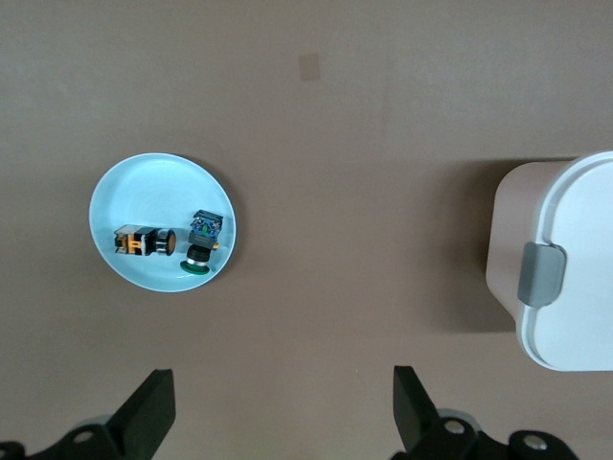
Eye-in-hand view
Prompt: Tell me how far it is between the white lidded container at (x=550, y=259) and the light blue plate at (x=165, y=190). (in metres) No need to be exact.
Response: ~0.44 meters.

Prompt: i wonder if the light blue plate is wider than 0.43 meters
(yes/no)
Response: No.

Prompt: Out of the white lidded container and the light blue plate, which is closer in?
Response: The white lidded container.

